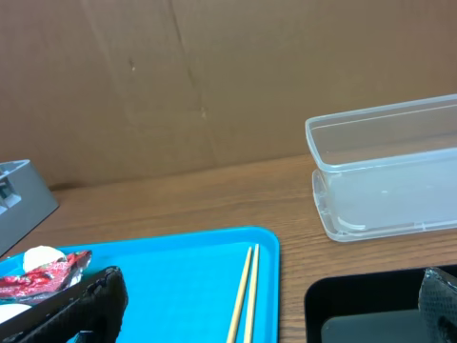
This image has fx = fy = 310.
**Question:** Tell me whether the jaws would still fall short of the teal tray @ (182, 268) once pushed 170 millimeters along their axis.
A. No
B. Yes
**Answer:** B. Yes

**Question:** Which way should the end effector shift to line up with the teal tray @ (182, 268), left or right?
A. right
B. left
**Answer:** B. left

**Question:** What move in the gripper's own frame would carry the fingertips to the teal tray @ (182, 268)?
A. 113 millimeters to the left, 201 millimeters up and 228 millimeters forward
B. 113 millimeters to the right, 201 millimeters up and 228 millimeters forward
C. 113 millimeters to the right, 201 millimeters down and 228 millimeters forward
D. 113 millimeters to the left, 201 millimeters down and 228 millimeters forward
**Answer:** D. 113 millimeters to the left, 201 millimeters down and 228 millimeters forward

